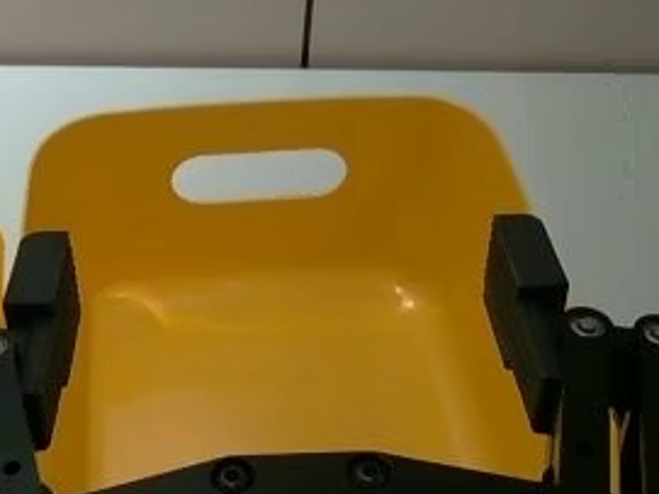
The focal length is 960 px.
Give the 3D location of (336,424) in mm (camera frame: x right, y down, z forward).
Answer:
(3, 84, 468)

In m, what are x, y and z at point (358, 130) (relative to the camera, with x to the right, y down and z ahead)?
(0.013, -0.055, 0.446)

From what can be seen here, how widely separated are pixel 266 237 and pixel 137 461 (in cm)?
12.6

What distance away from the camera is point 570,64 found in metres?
0.632

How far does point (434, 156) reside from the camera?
460 millimetres

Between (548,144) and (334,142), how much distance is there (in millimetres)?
206

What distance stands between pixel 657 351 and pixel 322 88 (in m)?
0.477

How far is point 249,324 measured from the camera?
49.4 cm

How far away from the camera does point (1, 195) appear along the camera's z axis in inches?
21.14

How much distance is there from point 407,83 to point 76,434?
12.47 inches

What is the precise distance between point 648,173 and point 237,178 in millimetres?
252

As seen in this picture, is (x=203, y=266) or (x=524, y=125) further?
(x=524, y=125)

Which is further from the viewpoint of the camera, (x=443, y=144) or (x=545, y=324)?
(x=443, y=144)

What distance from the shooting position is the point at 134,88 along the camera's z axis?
1.983 ft

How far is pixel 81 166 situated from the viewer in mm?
420

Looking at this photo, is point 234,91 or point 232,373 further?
point 234,91

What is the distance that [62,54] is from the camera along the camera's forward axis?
0.603 meters

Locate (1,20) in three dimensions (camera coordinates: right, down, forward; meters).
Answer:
(-0.207, -0.142, 0.577)

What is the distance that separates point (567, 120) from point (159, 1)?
270 mm

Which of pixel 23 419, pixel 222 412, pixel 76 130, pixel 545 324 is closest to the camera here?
pixel 23 419

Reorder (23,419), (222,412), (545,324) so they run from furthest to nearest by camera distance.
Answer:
1. (222,412)
2. (545,324)
3. (23,419)

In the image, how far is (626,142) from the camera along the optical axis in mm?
617

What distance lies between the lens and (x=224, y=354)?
48.1 cm
